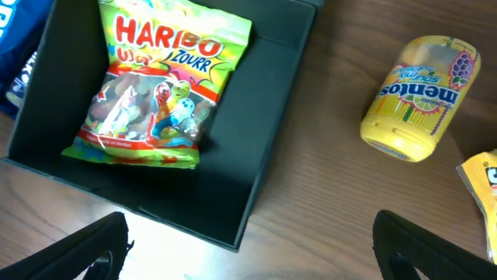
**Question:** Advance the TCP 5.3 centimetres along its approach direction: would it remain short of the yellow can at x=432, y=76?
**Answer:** Yes.

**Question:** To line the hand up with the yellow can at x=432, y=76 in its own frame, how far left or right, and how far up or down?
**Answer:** Move 13.7 centimetres right and 3.6 centimetres up.

